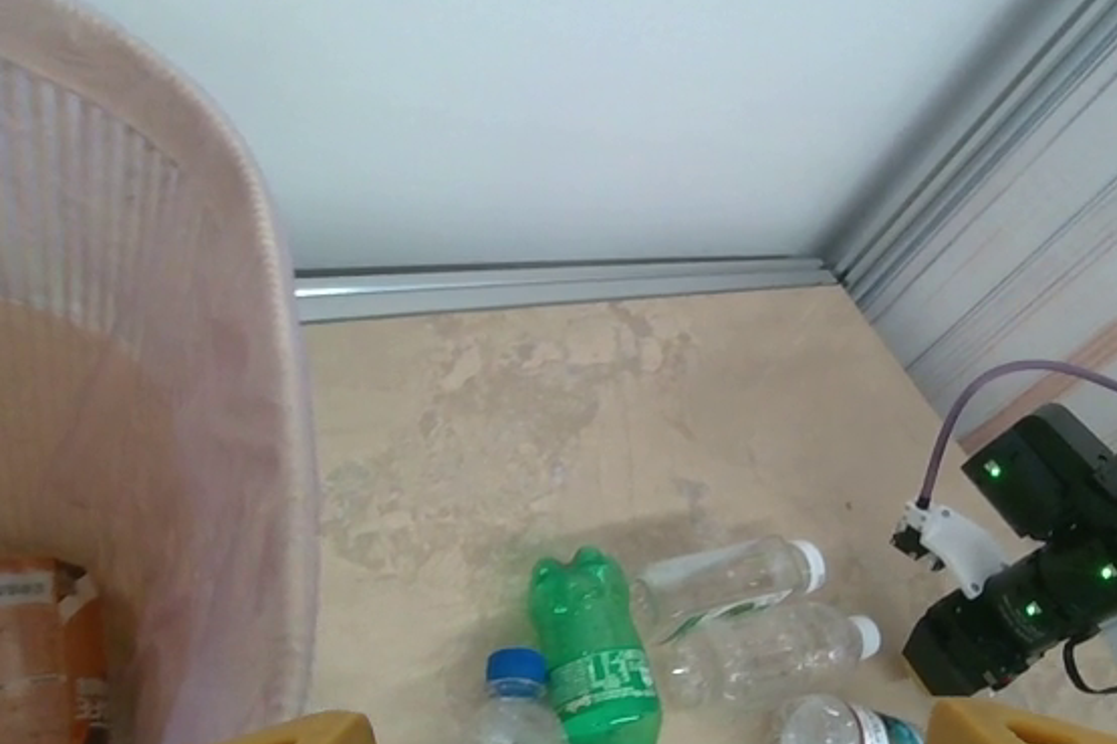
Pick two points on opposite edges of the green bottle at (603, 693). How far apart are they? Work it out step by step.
Real span ≈ 5.5 cm
Endpoints: (554, 707), (652, 681)
Span in pixels = √((652 − 554)² + (707 − 681)²) = 101 px
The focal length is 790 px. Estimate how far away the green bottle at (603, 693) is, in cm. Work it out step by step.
Distance = focal length × real span ÷ span in pixels = 790 × 5.5 ÷ 101 = 43.0 cm
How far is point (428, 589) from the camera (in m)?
0.47
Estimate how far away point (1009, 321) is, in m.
0.85
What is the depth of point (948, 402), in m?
0.91
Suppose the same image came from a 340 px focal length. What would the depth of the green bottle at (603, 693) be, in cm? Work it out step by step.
Distance = focal length × real span ÷ span in pixels = 340 × 5.5 ÷ 101 = 18.5 cm
